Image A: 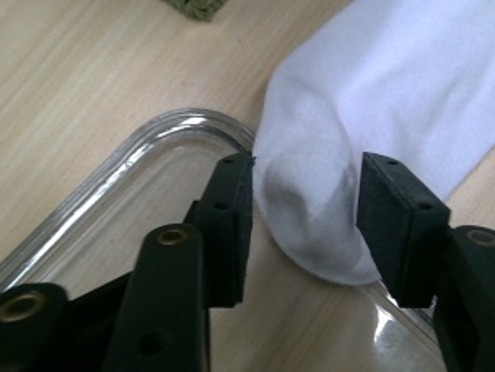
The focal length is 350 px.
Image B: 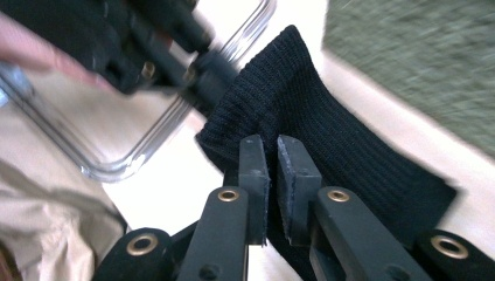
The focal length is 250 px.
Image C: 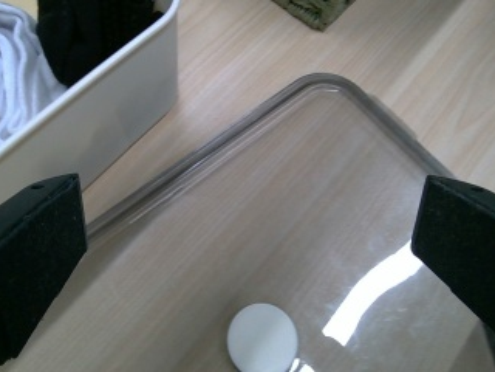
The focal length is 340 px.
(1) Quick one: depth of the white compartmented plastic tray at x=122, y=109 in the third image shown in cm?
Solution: Approximately 15.9cm.
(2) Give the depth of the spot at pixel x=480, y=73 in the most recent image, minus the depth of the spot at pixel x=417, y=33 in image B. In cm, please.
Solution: 13.1cm.
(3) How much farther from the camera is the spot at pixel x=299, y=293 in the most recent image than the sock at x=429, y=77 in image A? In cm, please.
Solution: 5.3cm.
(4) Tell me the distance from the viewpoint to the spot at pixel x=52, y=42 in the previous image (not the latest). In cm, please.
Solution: Approximately 8.2cm.
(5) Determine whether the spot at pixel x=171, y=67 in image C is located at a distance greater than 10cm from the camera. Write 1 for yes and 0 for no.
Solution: 1
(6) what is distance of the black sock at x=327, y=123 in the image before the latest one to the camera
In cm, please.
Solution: Approximately 11.6cm.
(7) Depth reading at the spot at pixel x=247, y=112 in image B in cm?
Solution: Approximately 10.1cm.
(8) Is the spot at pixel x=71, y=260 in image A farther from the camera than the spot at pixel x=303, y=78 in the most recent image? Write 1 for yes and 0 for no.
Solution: 0
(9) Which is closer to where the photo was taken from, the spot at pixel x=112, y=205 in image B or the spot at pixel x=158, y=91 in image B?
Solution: The spot at pixel x=158, y=91 in image B.
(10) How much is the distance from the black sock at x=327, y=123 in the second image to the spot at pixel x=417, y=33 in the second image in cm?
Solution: Approximately 5.9cm.
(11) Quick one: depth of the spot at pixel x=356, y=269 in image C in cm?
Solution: Approximately 18.6cm.
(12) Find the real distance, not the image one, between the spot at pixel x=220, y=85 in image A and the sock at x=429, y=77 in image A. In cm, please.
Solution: Approximately 7.9cm.
